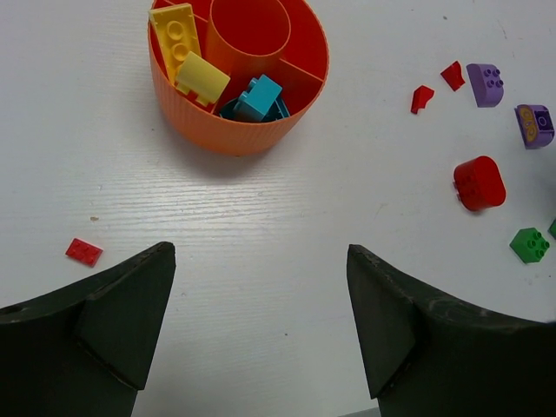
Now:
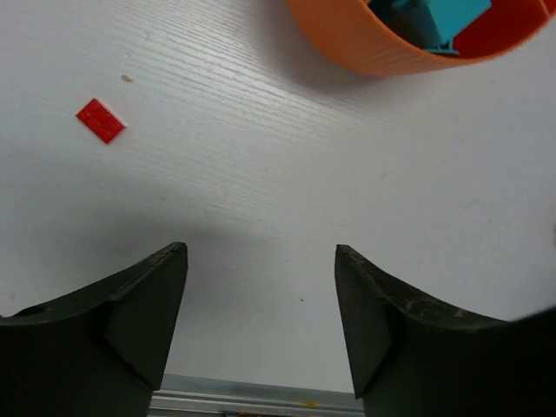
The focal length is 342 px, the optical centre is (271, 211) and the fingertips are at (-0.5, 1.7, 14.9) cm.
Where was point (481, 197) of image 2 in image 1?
[386, 201]
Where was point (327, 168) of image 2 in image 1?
[258, 224]
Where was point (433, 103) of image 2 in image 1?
[311, 154]
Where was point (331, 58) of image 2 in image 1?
[223, 153]
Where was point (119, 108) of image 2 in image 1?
[94, 239]
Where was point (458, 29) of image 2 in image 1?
[268, 105]
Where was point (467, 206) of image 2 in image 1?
[378, 211]
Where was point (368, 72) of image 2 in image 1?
[249, 151]
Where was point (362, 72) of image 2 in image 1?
[246, 153]
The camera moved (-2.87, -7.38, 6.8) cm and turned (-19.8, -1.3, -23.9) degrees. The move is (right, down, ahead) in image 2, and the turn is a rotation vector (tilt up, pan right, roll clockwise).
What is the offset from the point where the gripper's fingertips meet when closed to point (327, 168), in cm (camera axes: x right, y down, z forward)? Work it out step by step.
Same point in image 1: (258, 224)
Lens distortion: small
Without the rotation = (258, 224) rotated by (19.8, 1.3, 23.9) degrees = (286, 101)
Parallax in y = 101 − 168 = -67 px
Pixels from centre = 101 − 211 = -110 px
Depth = (focal length × move down − pixels from centre × move ahead) / parallax = (342 × (-7.38) − (-110) × 6.8) / (-67) = (-2523.96 − (-748)) / (-67) = -1775.96 / (-67) = 26.5 cm
Right of the camera = (x − centre x) × depth / focal length = (327 − 271) × 26.5 / 342 = 4.3 cm
Down from the camera = (y − centre y) × depth / focal length = (168 − 211) × 26.5 / 342 = -3.3 cm
From the fingertips = (right, down, depth) − fingertips = (4.3, -3.3, 26.5) − (-0.5, 1.7, 14.9) = (4.8, -5.0, 11.6) cm
Between the fingers? no
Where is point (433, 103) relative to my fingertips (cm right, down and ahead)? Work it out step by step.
Same point in image 1: (311, 154)
Lens distortion: small
Without the rotation = (311, 154) rotated by (19.8, 1.3, 23.9) degrees = (372, 50)
Parallax in x = 372 − 433 = -61 px
Pixels from centre = 372 − 271 = 101 px
Depth = (focal length × move right − pixels from centre × move ahead) / parallax = (342 × (-2.87) − 101 × 6.8) / (-61) = (-981.54 − 686.8) / (-61) = -1668.34 / (-61) = 27.3 cm
Right of the camera = (x − centre x) × depth / focal length = (433 − 271) × 27.3 / 342 = 12.9 cm
Down from the camera = (y − centre y) × depth / focal length = (103 − 211) × 27.3 / 342 = -8.6 cm
From the fingertips = (right, down, depth) − fingertips = (12.9, -8.6, 27.3) − (-0.5, 1.7, 14.9) = (13.4, -10.3, 12.4) cm
Between the fingers? no
